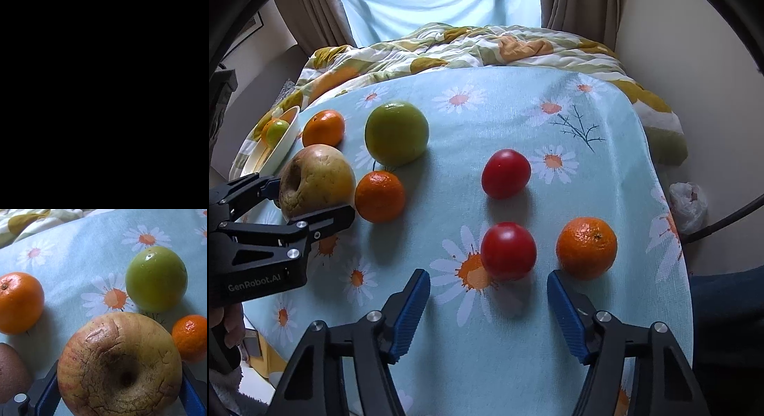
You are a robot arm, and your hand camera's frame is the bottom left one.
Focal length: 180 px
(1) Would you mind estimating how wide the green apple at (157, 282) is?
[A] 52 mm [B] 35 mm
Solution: A
